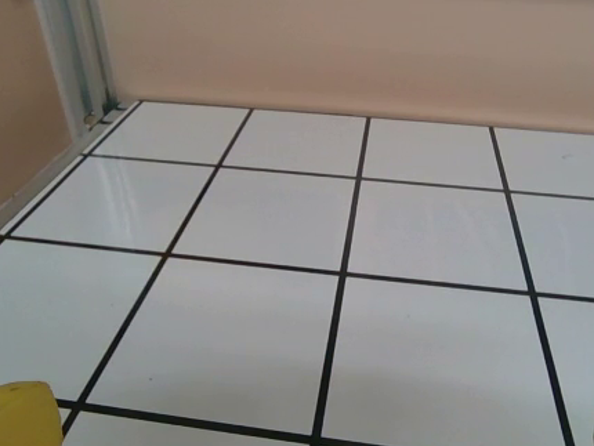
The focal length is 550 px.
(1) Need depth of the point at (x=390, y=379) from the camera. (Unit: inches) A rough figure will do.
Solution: 9
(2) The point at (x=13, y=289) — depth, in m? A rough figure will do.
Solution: 0.29
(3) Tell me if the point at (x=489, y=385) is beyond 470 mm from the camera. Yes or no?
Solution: No
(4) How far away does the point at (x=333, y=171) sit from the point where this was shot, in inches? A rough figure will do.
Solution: 15
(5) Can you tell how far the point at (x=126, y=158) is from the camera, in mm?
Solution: 406
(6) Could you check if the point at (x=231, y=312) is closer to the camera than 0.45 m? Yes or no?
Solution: Yes
